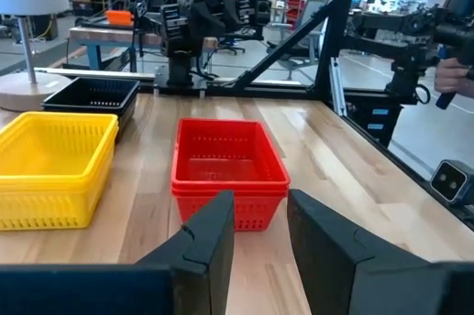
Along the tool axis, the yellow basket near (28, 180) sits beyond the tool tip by 13.6 cm.
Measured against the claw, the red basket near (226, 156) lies left.
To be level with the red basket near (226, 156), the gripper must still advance 31.7 cm.
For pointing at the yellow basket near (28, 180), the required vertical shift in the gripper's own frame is down.
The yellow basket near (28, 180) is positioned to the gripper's left.
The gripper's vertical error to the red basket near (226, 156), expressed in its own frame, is 10.0 cm down.
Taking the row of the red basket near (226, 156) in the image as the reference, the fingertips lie below it.
